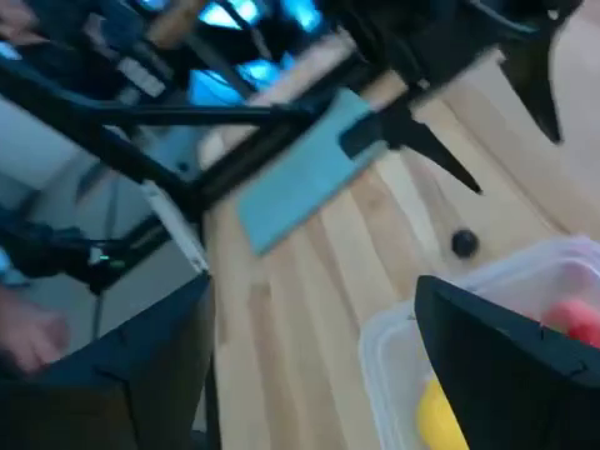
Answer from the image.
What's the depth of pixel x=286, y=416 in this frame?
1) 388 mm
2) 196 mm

1) 388 mm

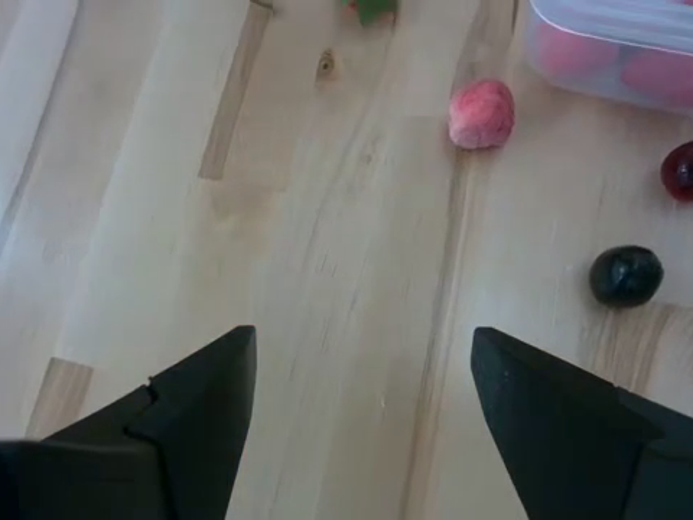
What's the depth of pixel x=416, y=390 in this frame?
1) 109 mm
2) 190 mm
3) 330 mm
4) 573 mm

2) 190 mm

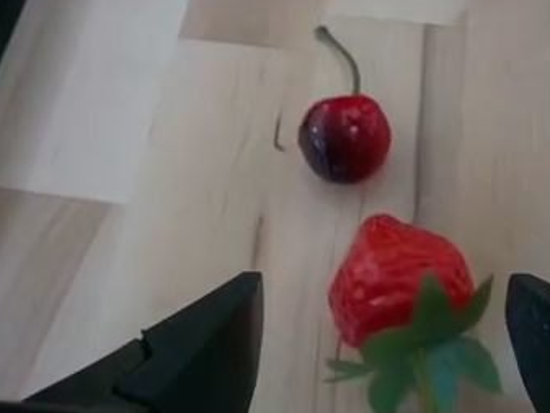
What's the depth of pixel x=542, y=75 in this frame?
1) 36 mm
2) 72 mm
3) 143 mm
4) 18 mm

3) 143 mm

